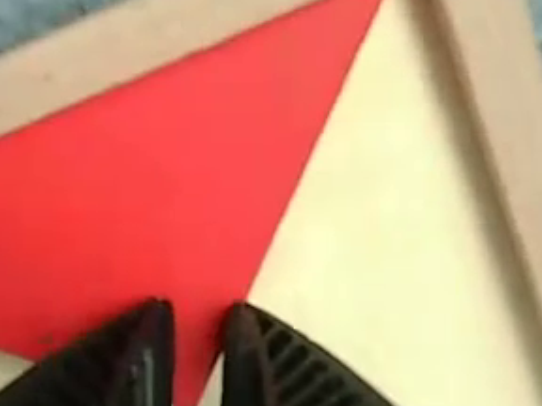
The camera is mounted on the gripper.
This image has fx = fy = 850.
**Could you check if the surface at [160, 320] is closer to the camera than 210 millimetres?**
Yes.

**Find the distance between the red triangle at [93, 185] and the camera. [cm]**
Approximately 11.7 centimetres.

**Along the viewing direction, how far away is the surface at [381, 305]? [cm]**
Approximately 13.2 centimetres.

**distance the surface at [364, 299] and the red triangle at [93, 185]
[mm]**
Approximately 45 millimetres.

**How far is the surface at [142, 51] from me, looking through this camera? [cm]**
Approximately 10.9 centimetres.

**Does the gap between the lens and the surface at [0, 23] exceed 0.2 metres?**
No.

